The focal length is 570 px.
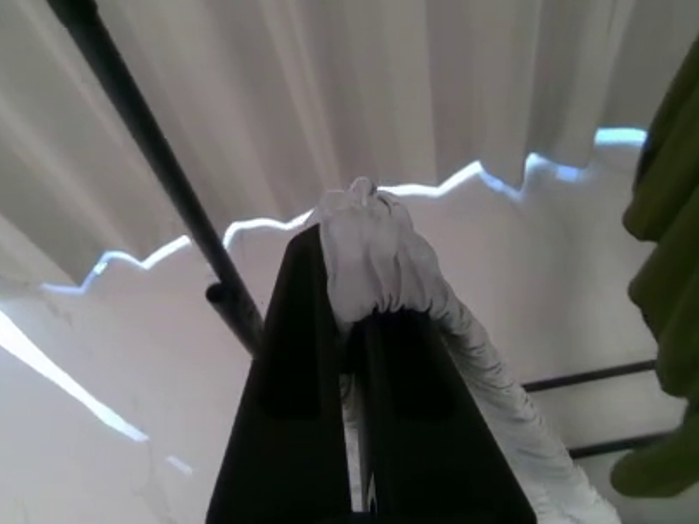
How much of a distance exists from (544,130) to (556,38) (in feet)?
0.88

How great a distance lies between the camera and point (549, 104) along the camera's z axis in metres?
1.33

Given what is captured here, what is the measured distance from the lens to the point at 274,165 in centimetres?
136.5

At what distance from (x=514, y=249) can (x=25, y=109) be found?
3.746 feet

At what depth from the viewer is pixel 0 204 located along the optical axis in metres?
1.24

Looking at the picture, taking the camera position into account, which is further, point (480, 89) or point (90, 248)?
point (90, 248)

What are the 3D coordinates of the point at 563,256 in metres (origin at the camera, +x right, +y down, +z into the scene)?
(0.493, -0.012, 1.380)

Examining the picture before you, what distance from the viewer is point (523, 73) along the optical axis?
1204mm

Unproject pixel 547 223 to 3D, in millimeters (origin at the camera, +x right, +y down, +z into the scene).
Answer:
(476, -93, 1434)

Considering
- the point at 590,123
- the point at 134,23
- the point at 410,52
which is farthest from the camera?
the point at 590,123

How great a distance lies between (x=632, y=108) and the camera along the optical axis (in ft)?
4.76

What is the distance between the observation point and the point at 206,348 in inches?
53.82

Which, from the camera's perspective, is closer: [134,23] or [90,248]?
[134,23]

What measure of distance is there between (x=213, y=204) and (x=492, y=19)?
764 mm

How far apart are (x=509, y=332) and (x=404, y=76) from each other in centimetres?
60.7

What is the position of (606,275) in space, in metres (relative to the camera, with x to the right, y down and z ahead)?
(0.573, 0.031, 1.342)

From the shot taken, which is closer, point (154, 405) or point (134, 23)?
point (134, 23)

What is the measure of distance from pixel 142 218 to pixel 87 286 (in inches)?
10.68

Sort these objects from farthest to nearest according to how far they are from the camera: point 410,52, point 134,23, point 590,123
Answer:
point 590,123 → point 410,52 → point 134,23

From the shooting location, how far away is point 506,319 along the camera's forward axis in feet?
4.32

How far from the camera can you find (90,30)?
0.30 metres

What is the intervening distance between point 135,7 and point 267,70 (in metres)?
0.28

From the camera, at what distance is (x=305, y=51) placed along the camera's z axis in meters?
1.10
